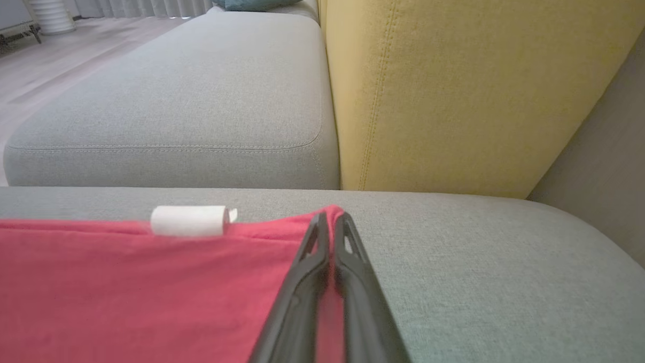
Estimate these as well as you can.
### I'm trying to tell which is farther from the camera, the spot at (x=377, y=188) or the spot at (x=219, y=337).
spot at (x=377, y=188)

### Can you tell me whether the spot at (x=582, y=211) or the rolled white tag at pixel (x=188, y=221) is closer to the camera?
rolled white tag at pixel (x=188, y=221)

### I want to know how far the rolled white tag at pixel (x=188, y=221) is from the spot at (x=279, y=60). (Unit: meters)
0.580

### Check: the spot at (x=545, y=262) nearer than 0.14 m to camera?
nope

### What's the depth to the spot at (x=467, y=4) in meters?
0.243

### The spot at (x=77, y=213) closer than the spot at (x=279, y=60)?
yep

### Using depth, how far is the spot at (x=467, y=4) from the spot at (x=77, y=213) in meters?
0.412

